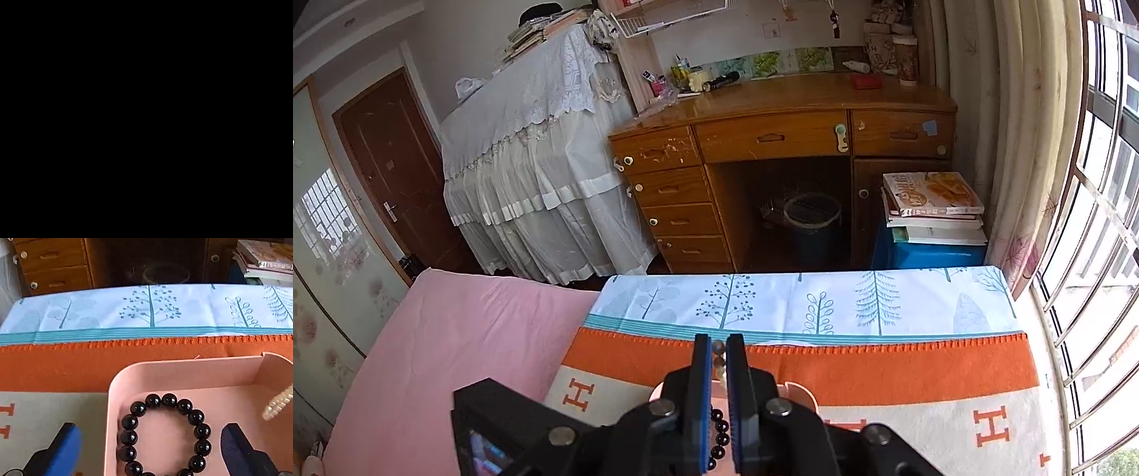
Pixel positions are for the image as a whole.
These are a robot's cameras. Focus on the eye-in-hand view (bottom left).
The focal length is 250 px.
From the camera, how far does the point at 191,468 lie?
18.8 centimetres

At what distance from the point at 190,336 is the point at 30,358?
8.02 inches

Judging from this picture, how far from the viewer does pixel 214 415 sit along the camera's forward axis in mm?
228

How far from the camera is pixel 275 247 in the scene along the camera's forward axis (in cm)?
72.5

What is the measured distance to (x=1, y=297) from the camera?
3.351 ft

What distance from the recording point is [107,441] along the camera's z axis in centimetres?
17.5

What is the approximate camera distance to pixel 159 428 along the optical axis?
0.22 metres

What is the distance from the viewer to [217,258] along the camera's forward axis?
0.94m

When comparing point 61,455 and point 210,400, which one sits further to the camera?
point 210,400

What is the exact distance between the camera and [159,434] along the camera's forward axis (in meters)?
0.22

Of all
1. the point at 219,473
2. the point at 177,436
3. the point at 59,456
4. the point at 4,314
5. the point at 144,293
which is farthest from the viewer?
the point at 4,314

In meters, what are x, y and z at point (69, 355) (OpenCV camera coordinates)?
(-0.094, -0.002, 0.293)

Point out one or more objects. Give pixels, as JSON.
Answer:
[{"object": "black bracelet", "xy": [164, 443]}]

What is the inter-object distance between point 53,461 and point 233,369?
0.19m

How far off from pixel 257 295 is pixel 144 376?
254 millimetres

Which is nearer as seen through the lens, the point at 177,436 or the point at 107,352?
the point at 177,436

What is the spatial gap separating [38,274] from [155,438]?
1067mm

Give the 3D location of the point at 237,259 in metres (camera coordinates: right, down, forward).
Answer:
(0.317, -0.340, 0.777)
